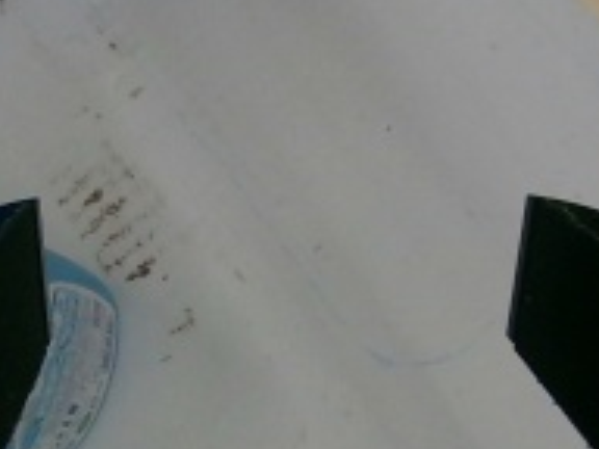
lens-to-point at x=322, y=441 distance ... 30.9 centimeters
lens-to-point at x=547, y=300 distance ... 10.0 centimeters
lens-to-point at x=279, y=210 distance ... 33.6 centimeters
